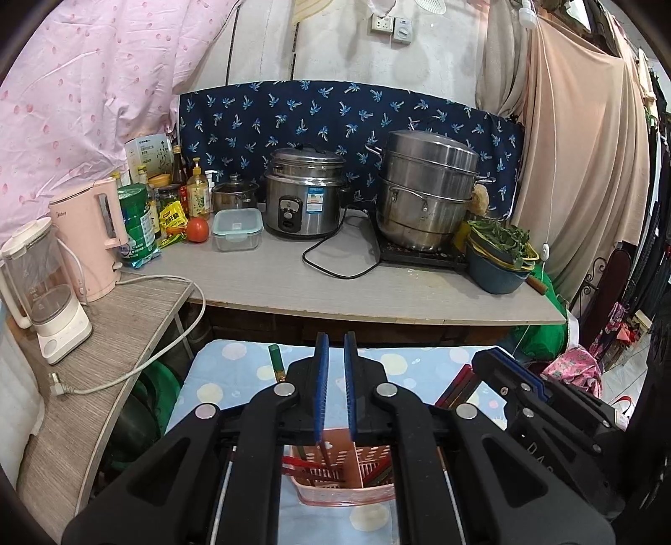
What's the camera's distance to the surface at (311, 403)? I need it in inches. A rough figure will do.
3 inches
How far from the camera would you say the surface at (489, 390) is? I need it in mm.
402 millimetres
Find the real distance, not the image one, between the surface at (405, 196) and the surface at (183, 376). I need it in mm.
771 millimetres
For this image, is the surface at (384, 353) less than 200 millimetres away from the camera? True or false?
false
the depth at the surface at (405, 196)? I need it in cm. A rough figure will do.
64 centimetres
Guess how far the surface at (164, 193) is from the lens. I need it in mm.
685 millimetres
